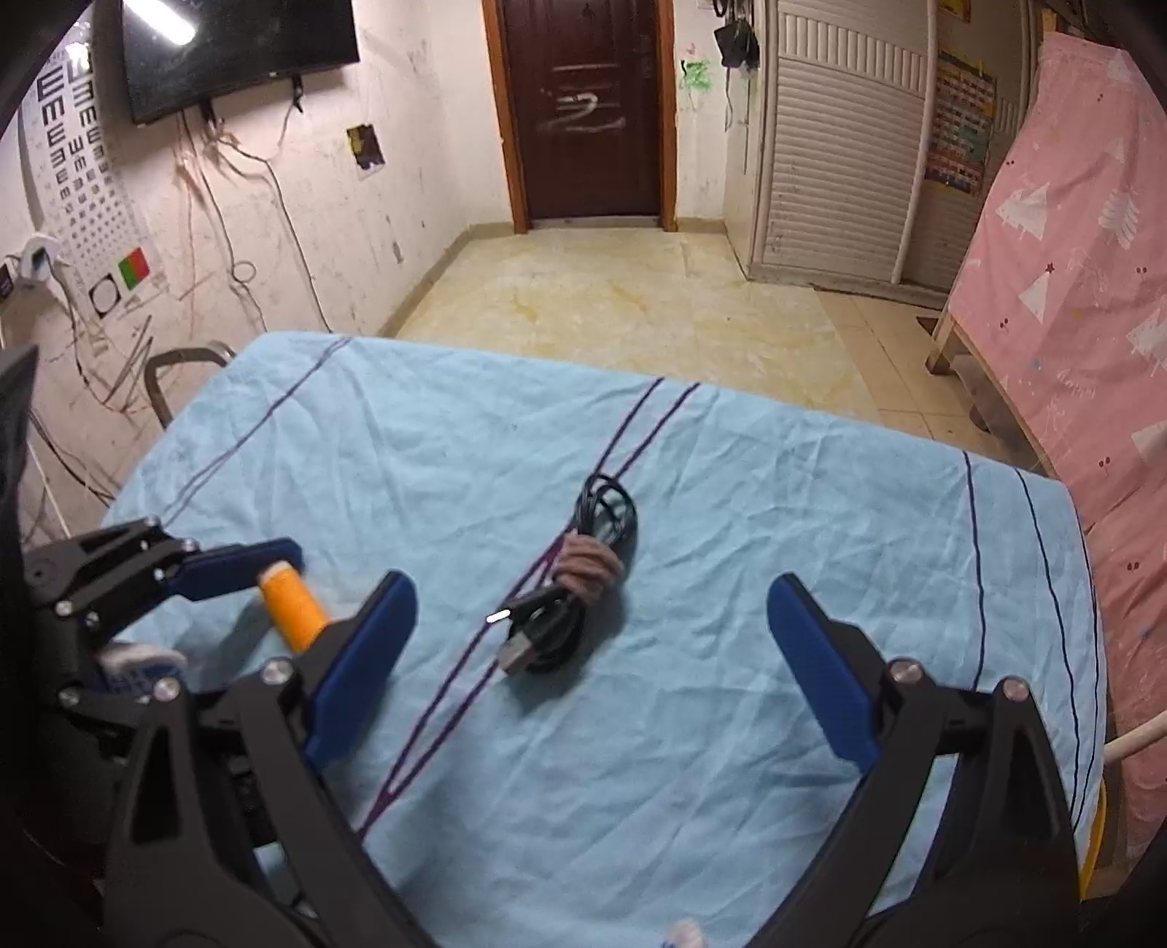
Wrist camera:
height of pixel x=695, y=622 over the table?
Approximately 0.0 cm.
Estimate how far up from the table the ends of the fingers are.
Approximately 1.7 cm.
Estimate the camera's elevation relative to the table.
Approximately 13.9 cm.
